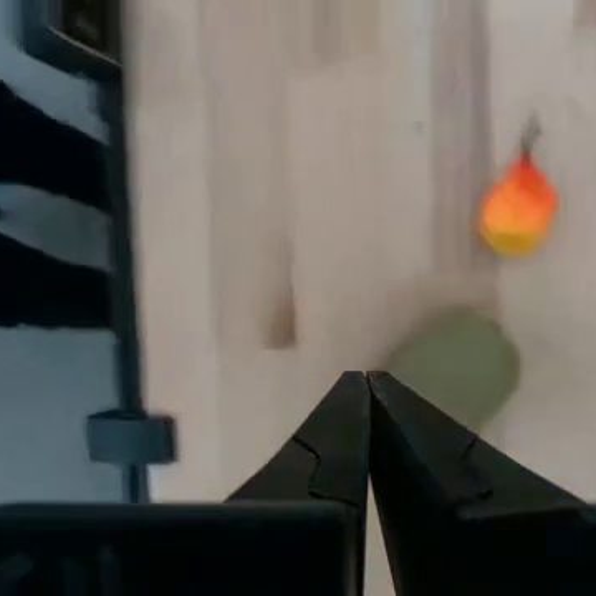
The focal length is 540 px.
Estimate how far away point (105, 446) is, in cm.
29.2
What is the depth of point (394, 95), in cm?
23.7
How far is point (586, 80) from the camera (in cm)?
20.9
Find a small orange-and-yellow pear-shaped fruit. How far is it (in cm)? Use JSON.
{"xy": [519, 204], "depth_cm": 19.7}
